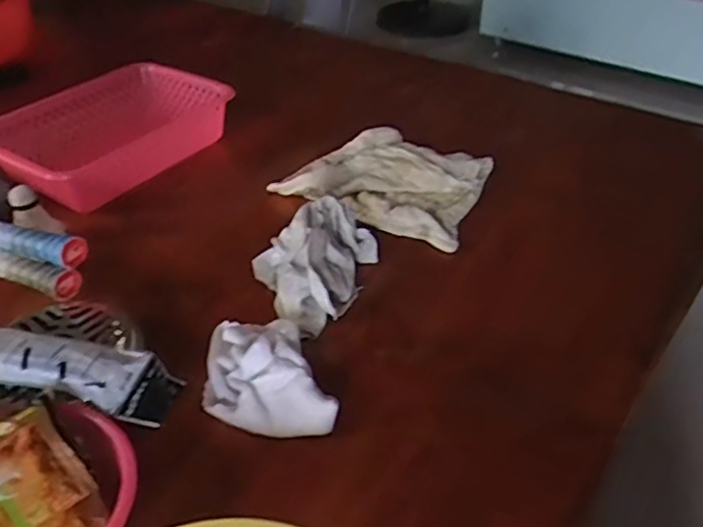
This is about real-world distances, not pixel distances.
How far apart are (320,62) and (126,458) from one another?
2.762ft

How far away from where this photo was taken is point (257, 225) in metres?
0.760

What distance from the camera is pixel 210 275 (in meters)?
0.720

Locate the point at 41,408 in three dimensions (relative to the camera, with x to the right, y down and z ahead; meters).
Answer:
(-0.238, 0.111, 0.481)

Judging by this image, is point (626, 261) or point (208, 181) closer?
point (208, 181)

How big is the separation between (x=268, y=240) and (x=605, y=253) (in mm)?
588

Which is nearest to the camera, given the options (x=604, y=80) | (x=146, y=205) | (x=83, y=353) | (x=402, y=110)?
(x=83, y=353)

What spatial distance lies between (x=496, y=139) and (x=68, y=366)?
600mm

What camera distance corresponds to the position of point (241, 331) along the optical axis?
573 mm

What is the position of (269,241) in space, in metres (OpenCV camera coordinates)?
(-0.093, -0.025, 0.717)

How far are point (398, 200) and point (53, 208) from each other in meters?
0.444

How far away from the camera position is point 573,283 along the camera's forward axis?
42.93 inches

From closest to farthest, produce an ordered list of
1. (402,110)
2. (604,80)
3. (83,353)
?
(83,353), (402,110), (604,80)

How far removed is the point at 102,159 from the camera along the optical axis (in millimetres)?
929

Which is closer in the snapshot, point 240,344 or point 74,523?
point 74,523

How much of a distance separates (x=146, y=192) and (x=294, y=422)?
1.383 feet

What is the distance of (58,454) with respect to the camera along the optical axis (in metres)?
0.446

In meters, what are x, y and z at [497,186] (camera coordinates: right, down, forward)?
(0.213, -0.113, 0.919)

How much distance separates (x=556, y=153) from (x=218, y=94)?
0.478 metres

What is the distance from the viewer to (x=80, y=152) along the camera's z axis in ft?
2.970

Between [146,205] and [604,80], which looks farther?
[604,80]

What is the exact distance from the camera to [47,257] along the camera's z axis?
601 millimetres

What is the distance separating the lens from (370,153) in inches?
33.26
